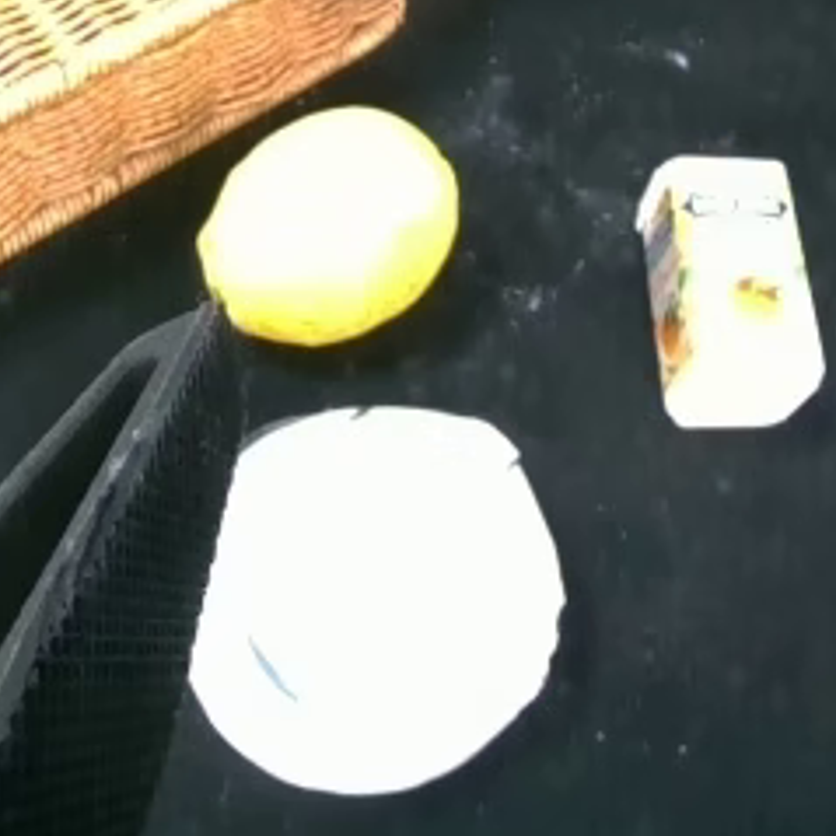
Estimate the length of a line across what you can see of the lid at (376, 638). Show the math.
Real size ~ 10.5 cm
Endpoints: (345, 793), (422, 409)
Size in the image = sqrt((422 - 345)**2 + (793 - 409)**2) = 392 px
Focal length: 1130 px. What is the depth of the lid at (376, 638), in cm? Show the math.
Depth = focal length * real size / size in the image = 1130 * 10.5 / 392 = 30.3 cm
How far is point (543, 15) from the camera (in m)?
0.433
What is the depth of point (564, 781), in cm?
31.7
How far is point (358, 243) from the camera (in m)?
0.325
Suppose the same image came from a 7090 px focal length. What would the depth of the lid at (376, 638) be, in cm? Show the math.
Depth = focal length * real size / size in the image = 7090 * 10.5 / 392 = 189.9 cm
